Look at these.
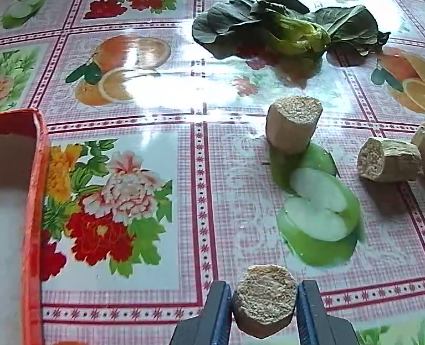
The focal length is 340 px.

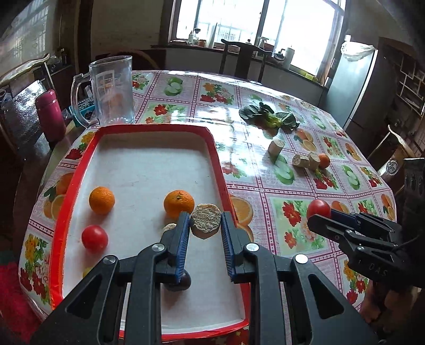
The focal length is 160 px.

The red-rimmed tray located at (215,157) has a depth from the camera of 9.5 in.
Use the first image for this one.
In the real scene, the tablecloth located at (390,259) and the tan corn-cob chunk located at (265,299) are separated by 3.4 in, point to point.
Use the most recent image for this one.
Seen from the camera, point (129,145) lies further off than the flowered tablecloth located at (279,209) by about 1.5 in.
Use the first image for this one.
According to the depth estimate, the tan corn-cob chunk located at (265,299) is 4.3 in from the camera.
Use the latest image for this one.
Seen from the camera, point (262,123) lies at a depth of 15.4 in.
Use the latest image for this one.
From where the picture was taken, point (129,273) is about 2.5 in away.
